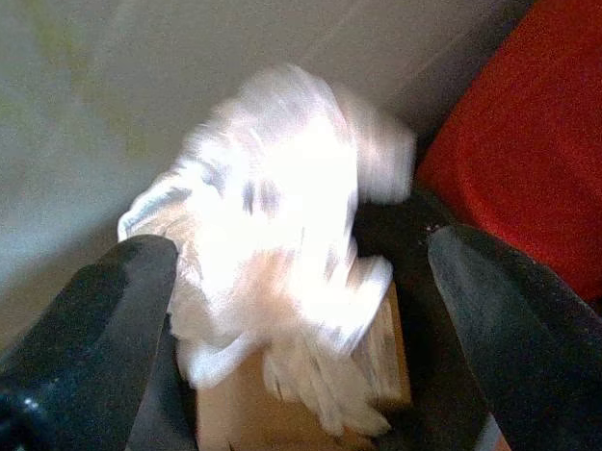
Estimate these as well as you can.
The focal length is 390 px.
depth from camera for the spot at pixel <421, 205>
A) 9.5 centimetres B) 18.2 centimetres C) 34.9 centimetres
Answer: C
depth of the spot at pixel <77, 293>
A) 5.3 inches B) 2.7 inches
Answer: B
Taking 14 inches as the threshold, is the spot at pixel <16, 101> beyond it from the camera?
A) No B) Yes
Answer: A
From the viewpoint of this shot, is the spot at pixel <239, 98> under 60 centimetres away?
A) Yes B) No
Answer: A
